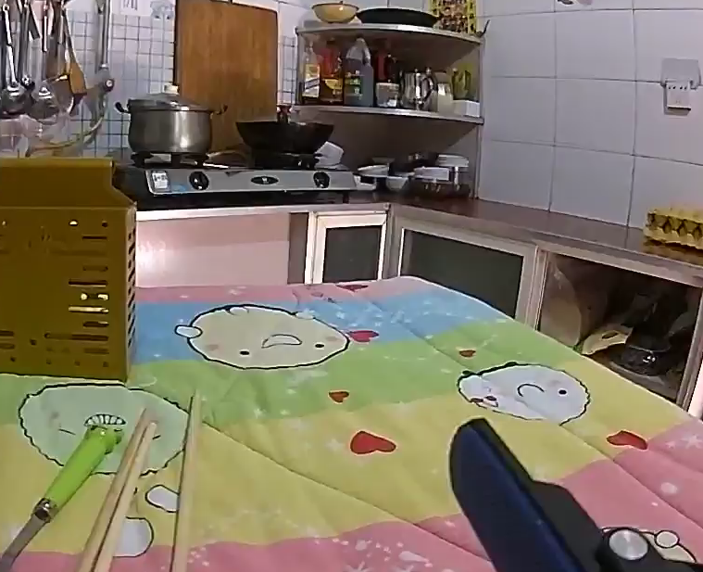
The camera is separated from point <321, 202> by 1.68 meters.
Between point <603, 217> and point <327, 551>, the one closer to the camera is point <327, 551>.
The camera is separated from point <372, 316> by 0.57 meters.
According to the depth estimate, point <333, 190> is 1.79 meters from the camera.
